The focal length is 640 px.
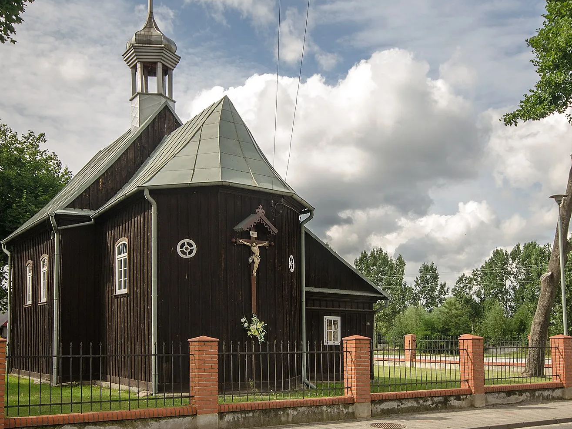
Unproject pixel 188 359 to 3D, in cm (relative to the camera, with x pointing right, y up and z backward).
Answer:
(-227, -335, -1515)

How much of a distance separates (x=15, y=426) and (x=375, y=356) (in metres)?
17.4

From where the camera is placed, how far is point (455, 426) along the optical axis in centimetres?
1175

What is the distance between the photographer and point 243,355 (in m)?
15.3

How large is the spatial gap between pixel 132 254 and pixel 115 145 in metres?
9.55

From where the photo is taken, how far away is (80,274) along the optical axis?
18.8 meters

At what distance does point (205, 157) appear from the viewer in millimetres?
16445

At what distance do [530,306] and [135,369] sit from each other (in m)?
54.4

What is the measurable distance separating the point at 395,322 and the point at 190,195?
141 ft

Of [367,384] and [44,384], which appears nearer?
[367,384]

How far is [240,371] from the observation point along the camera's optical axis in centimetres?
1492

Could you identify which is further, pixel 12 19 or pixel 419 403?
pixel 419 403

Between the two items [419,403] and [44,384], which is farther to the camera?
[44,384]

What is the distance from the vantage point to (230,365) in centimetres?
1482

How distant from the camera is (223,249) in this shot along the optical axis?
608 inches

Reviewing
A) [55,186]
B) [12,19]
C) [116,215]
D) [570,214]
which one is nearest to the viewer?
[12,19]

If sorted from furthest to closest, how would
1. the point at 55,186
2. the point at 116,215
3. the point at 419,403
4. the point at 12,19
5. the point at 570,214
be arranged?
the point at 55,186 → the point at 570,214 → the point at 116,215 → the point at 419,403 → the point at 12,19

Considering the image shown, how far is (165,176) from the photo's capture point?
15.7 meters

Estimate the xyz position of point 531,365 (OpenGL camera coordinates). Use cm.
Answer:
(765, -471, -1986)

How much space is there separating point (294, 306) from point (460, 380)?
14.9 feet

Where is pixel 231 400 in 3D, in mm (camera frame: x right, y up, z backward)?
(-1079, -3671, -12902)

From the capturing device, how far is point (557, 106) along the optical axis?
68.5ft

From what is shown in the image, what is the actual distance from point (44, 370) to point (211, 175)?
8788 millimetres
